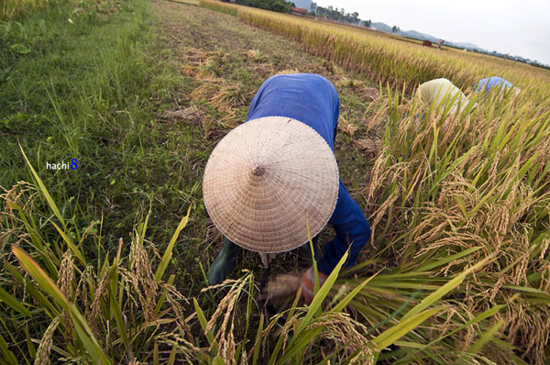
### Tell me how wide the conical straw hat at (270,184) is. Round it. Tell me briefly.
About 39 centimetres, judging by the image.

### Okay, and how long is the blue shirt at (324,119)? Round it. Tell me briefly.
Probably 80 centimetres.

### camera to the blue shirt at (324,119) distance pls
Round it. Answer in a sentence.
That's 115 centimetres.

